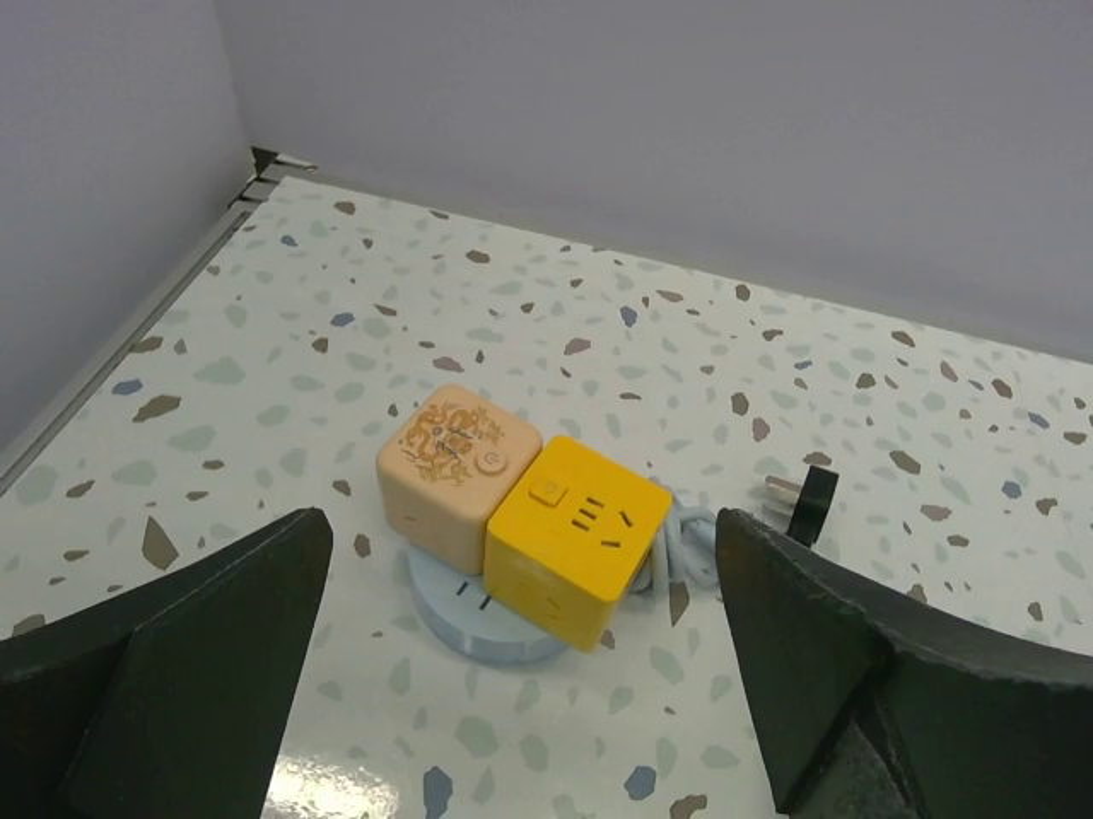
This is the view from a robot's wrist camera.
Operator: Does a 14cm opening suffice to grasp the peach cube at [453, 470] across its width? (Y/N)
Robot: Y
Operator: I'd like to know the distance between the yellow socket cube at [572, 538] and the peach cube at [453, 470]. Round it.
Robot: 6cm
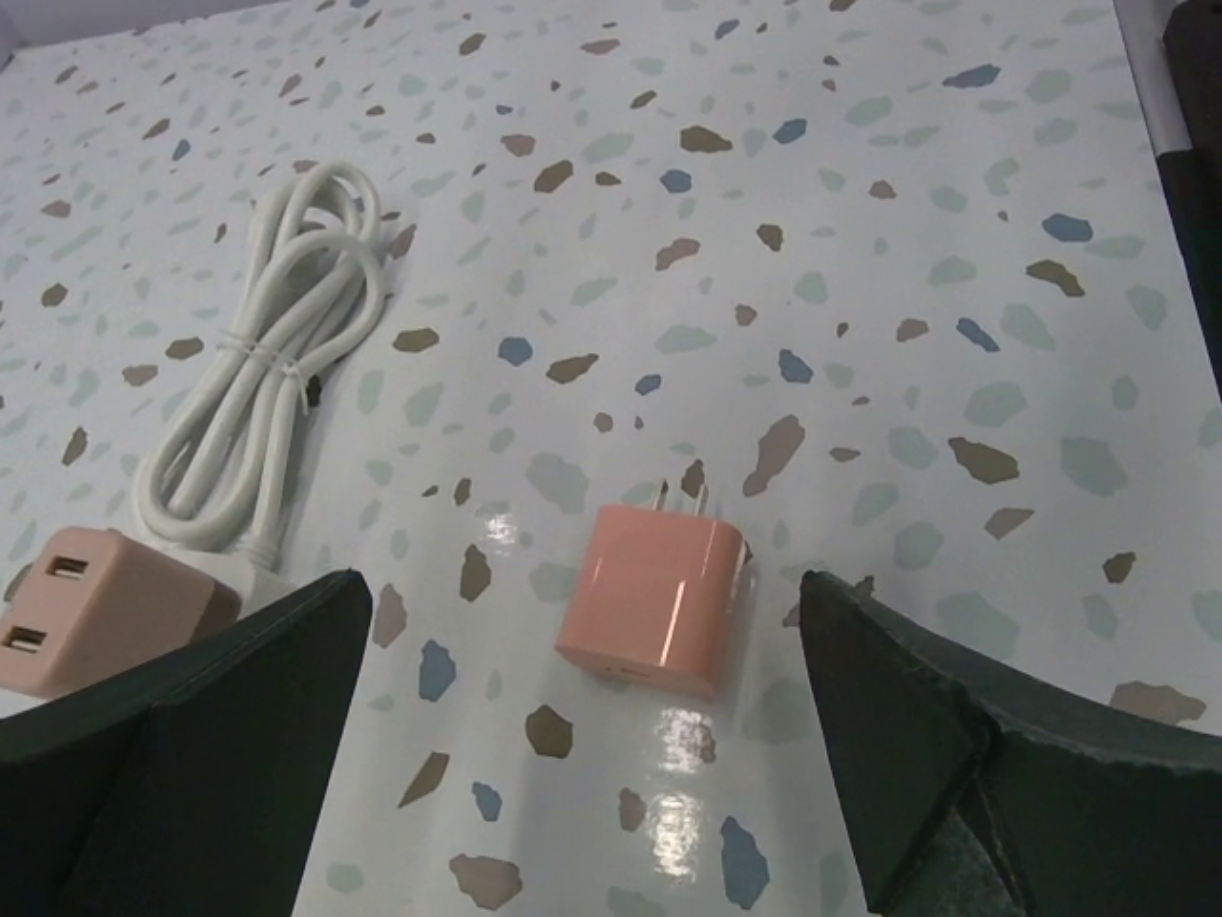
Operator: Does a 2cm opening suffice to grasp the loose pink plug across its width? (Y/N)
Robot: N
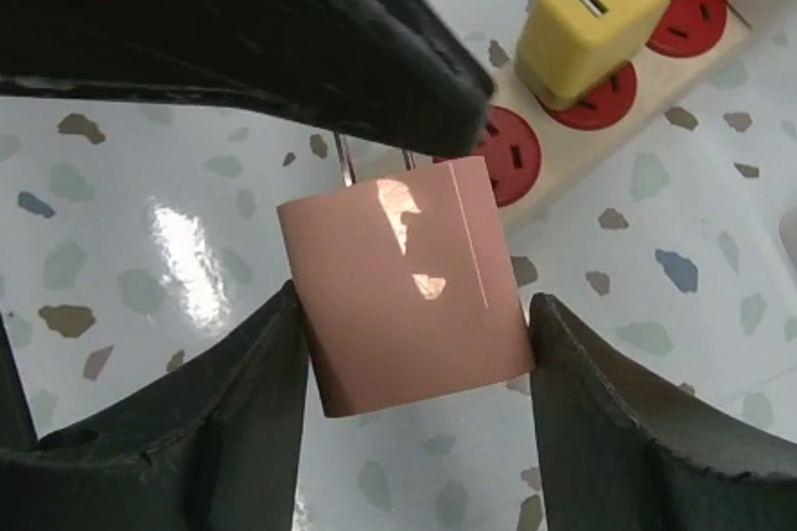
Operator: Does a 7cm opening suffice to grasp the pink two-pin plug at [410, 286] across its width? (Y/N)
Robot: Y
